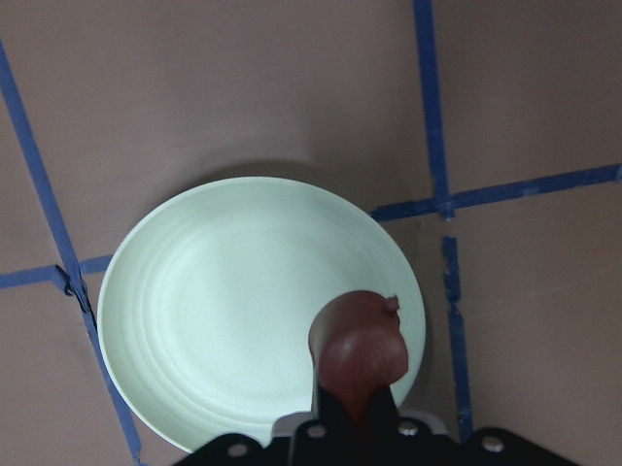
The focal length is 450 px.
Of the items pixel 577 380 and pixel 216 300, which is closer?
pixel 216 300

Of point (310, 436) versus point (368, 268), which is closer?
point (310, 436)

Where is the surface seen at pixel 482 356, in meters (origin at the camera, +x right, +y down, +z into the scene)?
(0.122, 0.088, 0.324)

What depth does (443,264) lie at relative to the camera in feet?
1.00

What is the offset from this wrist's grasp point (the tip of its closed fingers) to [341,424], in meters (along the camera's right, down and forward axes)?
(-0.005, -0.007, -0.041)

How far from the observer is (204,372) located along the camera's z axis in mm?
320

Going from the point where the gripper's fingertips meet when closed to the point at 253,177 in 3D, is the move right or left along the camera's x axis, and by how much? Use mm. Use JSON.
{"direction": "left", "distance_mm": 49}

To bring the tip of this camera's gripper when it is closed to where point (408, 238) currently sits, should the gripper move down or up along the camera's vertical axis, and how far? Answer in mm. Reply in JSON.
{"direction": "up", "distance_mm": 55}

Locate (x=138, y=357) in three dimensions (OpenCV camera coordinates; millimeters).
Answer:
(-120, 84, 308)

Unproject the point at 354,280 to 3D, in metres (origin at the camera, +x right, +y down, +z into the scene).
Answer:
(0.026, 0.029, 0.292)

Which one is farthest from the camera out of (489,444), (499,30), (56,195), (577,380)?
(577,380)

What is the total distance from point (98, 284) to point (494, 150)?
0.28 meters

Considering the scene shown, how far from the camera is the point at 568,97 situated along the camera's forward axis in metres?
0.28

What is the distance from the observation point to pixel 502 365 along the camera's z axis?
32.6 cm

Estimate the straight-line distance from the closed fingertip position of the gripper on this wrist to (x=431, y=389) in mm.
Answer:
197

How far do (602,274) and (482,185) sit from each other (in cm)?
10.6

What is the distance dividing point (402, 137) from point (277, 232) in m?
0.10

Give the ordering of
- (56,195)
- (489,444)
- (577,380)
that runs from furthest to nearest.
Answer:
1. (577,380)
2. (56,195)
3. (489,444)

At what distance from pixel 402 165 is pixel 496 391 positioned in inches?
7.22

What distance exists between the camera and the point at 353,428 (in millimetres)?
121

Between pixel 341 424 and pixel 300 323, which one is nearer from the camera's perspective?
pixel 341 424

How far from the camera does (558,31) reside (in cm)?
26.5

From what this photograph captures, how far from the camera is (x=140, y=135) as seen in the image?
288 millimetres

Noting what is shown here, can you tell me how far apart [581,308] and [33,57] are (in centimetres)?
39.5

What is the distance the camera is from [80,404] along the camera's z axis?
13.63 inches

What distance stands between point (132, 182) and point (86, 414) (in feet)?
0.63

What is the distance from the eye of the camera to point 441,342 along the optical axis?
12.67 inches
